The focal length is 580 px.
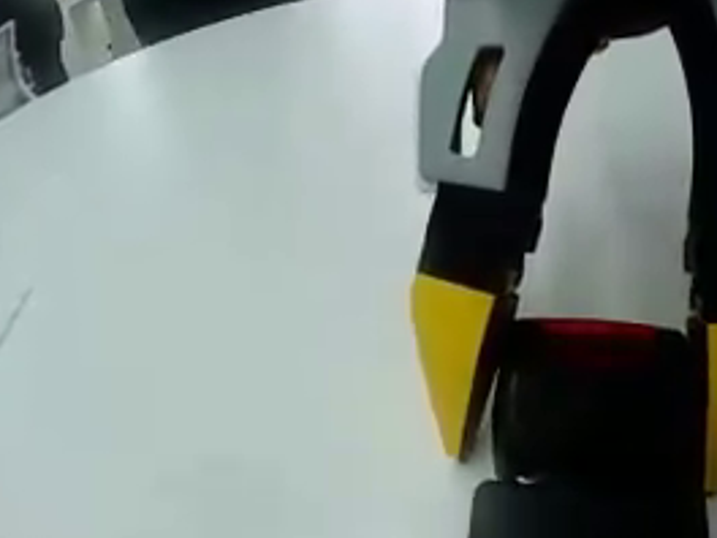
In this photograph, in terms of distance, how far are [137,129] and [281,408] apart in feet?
1.071

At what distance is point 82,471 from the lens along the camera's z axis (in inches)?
7.39

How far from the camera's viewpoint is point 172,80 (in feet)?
1.620

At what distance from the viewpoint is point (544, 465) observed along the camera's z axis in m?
0.121

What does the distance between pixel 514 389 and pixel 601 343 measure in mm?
25

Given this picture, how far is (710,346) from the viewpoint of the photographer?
110mm

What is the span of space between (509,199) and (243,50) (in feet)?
1.436

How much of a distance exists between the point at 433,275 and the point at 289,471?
73 millimetres

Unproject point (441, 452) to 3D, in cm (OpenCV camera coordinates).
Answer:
(2.2, 5.1, 15.3)

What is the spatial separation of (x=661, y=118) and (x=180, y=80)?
0.397 metres

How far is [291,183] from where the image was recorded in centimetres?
28.2

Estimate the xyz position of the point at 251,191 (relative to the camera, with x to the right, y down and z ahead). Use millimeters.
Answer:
(-56, -40, 288)

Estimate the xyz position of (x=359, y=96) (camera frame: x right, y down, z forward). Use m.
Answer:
(-0.005, -0.105, 0.345)

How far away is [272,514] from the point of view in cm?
15.3

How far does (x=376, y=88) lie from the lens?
0.348 m

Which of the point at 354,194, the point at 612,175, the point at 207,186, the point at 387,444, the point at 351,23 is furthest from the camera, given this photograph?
the point at 351,23

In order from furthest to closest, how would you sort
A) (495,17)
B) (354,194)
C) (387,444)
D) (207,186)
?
(207,186)
(354,194)
(387,444)
(495,17)

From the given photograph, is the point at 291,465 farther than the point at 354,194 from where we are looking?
No

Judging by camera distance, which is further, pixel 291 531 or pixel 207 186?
pixel 207 186

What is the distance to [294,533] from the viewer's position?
147 millimetres

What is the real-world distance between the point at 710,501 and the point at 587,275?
9.2 centimetres

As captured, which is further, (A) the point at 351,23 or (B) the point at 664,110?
(A) the point at 351,23

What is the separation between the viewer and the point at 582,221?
21.2 centimetres
